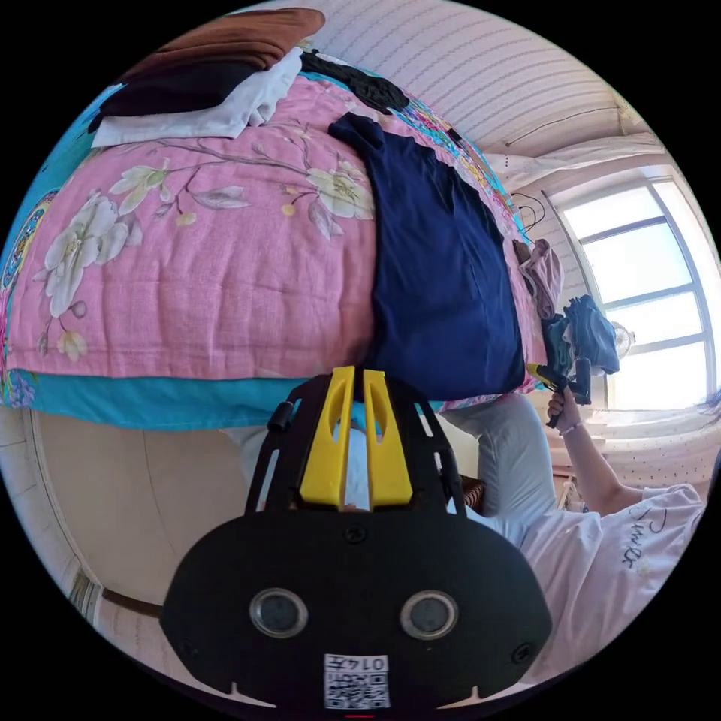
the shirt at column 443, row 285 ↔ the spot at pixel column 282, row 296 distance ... 8.9 inches
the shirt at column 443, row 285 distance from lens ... 11.1 inches
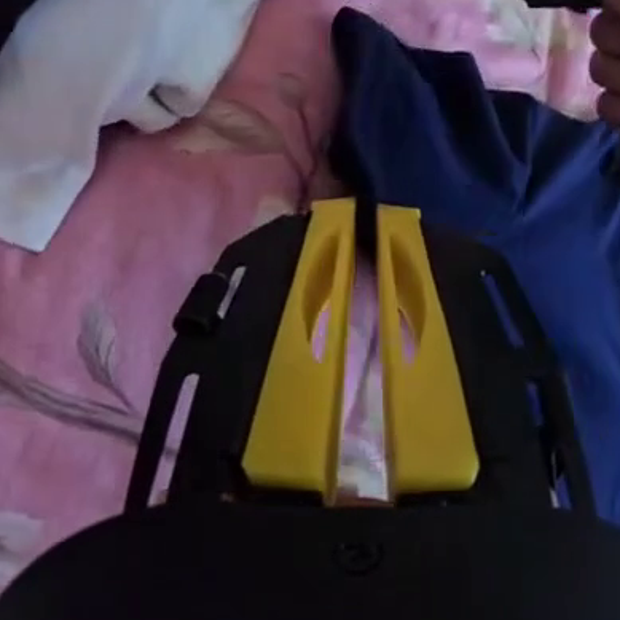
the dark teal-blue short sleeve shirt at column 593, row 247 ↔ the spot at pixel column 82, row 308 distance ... 13.7 inches
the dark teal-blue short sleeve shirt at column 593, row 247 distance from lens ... 12.3 inches
